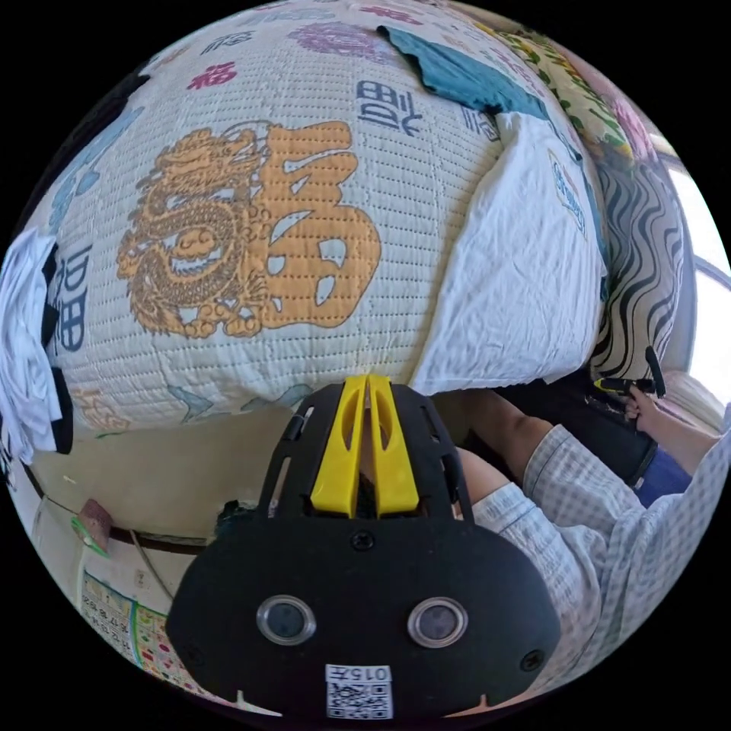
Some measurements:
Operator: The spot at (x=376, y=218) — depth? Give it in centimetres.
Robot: 14
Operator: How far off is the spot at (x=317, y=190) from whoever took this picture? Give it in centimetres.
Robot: 12
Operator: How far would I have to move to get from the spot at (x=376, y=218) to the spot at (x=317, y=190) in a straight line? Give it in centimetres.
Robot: 5
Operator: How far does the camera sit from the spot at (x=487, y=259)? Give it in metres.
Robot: 0.19
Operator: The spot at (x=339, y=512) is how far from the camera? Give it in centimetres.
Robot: 6
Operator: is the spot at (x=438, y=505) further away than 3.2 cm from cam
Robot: yes
